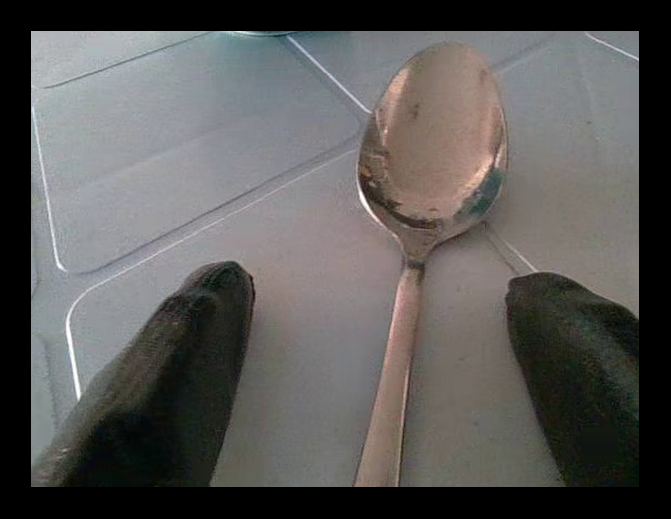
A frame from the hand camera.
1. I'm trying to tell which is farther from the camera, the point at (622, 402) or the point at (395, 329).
The point at (395, 329).
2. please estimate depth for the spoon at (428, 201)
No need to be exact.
12 cm.
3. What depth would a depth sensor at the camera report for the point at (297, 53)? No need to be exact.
17 cm.
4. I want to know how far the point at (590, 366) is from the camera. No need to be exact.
7 cm.
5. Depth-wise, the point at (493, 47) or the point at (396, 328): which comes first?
The point at (396, 328).
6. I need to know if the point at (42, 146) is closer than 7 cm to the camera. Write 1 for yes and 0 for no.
0
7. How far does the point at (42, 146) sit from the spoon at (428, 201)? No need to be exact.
12 cm.
